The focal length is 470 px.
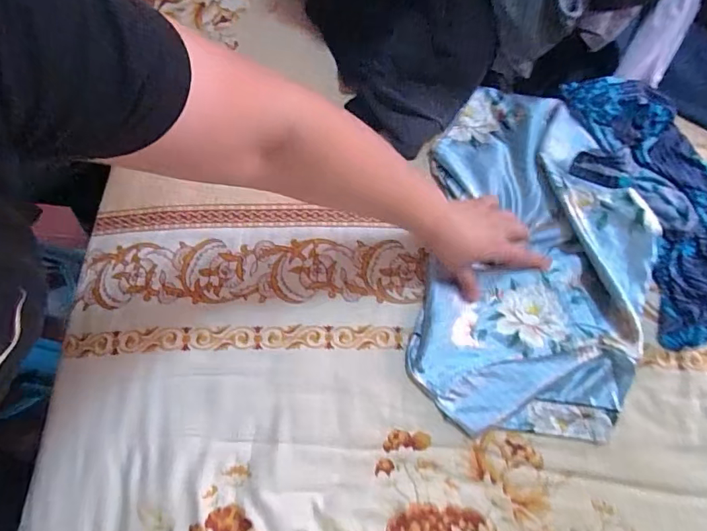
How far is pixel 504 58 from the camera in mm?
564

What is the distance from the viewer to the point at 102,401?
0.48 meters

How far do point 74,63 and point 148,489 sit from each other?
16.14 inches

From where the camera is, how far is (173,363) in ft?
1.61

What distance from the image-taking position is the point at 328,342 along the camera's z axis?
0.51 m

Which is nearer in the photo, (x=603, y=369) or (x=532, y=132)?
(x=603, y=369)

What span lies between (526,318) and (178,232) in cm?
40.6

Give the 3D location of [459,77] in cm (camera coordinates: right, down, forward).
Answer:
(13.3, -23.6, 58.6)

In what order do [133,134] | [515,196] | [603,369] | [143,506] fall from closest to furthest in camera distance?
1. [133,134]
2. [143,506]
3. [603,369]
4. [515,196]

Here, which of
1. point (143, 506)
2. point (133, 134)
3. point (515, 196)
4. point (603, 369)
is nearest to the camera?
point (133, 134)

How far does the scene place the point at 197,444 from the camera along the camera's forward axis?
0.47m

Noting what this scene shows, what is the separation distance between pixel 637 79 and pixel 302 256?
0.48 metres

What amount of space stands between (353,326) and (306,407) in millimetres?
97

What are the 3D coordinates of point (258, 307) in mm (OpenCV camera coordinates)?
(-104, 46, 513)

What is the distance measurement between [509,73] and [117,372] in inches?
22.73

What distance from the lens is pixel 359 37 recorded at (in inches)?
24.21

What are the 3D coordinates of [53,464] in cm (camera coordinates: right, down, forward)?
(-29.3, 19.4, 45.9)

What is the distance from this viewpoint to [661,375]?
0.50 metres

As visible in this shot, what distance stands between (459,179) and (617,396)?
0.964 ft

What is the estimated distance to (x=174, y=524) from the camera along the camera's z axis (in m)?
0.45

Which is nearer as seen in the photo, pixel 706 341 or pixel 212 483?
pixel 212 483

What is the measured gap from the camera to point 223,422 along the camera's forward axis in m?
0.48

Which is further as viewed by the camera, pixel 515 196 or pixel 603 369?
pixel 515 196
